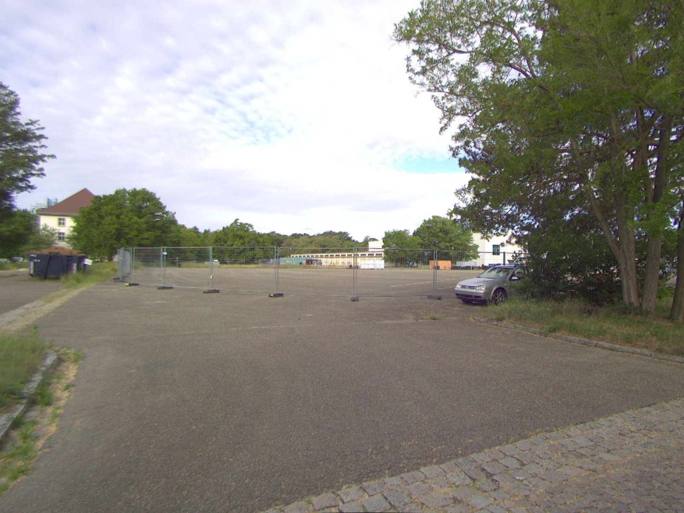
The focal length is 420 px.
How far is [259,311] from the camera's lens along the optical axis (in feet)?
39.5

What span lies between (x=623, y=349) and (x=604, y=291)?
14.0ft

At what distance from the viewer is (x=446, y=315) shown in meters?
12.0

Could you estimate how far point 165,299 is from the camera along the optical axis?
15.0m

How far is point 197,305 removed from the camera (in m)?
13.3

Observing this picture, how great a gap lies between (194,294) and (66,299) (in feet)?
13.4

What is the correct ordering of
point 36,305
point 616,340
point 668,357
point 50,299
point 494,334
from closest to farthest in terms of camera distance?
1. point 668,357
2. point 616,340
3. point 494,334
4. point 36,305
5. point 50,299

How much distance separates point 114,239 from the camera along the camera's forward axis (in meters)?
69.1

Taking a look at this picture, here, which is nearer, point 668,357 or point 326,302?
point 668,357

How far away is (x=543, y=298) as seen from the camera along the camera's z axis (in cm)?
1208

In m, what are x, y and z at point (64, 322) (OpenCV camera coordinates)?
(-6.27, 1.44, 10.02)

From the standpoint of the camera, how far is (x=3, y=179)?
71136mm

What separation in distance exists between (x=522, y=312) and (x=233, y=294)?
1116 cm

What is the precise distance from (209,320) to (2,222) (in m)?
83.5

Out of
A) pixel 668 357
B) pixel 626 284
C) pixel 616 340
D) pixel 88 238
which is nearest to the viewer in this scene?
pixel 668 357

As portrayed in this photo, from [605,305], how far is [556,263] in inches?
65.2

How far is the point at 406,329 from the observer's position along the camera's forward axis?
9.07m

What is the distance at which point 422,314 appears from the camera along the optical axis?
1208 cm

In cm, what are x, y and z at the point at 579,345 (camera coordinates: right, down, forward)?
(450, 162, 766)

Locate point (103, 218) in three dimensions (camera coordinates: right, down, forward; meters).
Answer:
(-37.70, -5.79, 69.91)

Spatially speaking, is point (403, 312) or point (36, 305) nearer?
point (403, 312)

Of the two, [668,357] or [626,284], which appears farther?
[626,284]

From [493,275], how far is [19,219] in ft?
303
